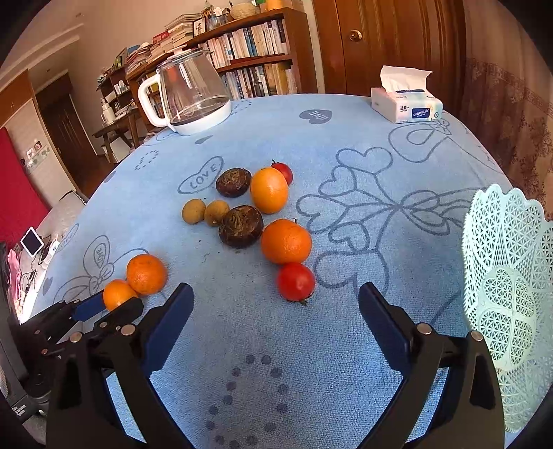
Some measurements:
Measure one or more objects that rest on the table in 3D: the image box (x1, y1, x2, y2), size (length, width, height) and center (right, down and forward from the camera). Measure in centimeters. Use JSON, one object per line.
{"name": "red tomato", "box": [276, 262, 315, 302], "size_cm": [2.5, 2.4, 2.2], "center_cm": [1.4, 4.4, 14.7]}
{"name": "orange fruit", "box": [260, 219, 312, 264], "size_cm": [3.6, 2.8, 3.0], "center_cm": [0.8, 1.8, 16.4]}

